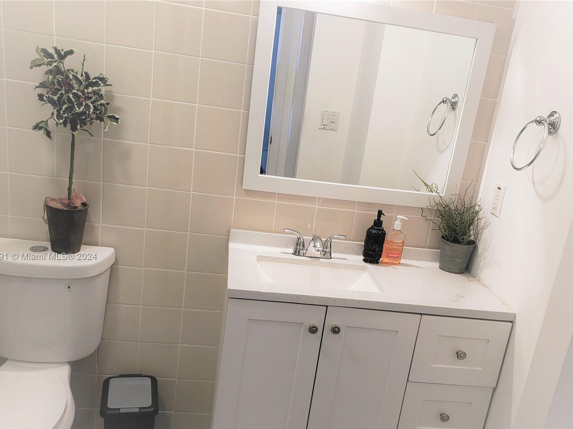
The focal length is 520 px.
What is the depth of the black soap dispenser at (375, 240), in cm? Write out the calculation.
Edges: (380, 209), (369, 263)
True size ≈ 20.6 cm
Size in pixels = √((380 − 369)² + (263 − 209)²) = 55 px
Distance from the camera = focal length × true size ÷ size in pixels = 520 × 20.6 ÷ 55 = 194.8 cm
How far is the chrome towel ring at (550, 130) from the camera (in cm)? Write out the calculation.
Edges: (556, 110), (513, 168)
True size ≈ 22.2 cm
Size in pixels = √((556 − 513)² + (168 − 110)²) = 72 px
Distance from the camera = focal length × true size ÷ size in pixels = 520 × 22.2 ÷ 72 = 160.3 cm
